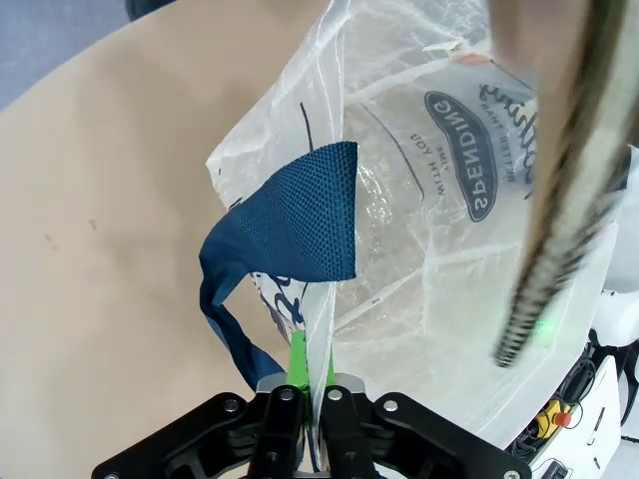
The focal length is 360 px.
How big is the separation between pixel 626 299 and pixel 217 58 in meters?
0.78

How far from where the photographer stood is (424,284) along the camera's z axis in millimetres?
282

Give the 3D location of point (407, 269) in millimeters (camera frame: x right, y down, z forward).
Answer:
(67, 9, 292)

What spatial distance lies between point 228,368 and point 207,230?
0.517 feet

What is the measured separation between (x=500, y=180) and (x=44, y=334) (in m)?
0.47

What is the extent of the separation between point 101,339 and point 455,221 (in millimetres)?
377

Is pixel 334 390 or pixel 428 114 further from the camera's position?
pixel 428 114

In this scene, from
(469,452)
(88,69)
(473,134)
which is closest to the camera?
(469,452)

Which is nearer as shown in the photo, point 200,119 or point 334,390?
point 334,390

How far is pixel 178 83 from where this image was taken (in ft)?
1.15

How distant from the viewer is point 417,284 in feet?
0.94

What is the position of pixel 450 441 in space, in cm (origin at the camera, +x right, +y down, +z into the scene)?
(3.2, 4.8, 8.2)

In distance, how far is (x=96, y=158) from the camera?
12.98 inches

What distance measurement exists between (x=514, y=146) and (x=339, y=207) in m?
0.17

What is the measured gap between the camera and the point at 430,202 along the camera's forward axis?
0.904ft

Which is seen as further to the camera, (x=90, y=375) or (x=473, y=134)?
(x=90, y=375)

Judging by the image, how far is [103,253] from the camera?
33.9cm

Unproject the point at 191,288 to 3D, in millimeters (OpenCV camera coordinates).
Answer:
(-147, 33, 372)

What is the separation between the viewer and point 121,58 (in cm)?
32.6

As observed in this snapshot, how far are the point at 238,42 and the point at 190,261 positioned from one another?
260 millimetres

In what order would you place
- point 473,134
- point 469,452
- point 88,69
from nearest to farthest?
point 469,452 < point 473,134 < point 88,69

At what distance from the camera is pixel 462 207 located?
0.26m

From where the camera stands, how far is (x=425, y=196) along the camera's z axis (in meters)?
0.28
